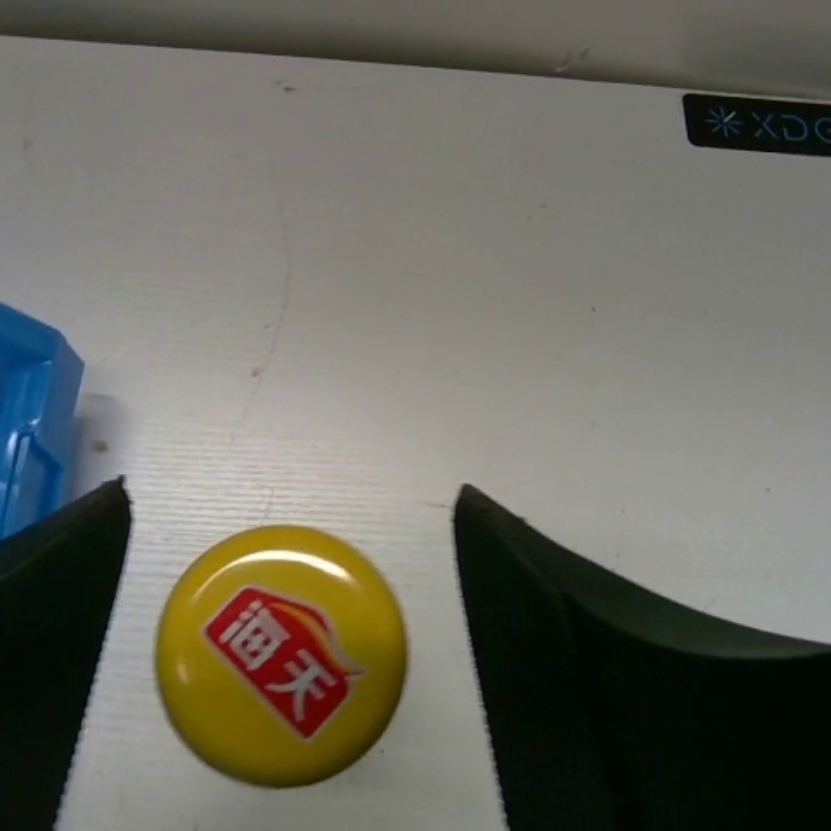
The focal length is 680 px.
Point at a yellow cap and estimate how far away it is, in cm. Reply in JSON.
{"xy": [279, 648], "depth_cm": 8.5}
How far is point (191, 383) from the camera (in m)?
0.297
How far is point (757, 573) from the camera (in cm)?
28.0
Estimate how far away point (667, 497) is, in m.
0.289
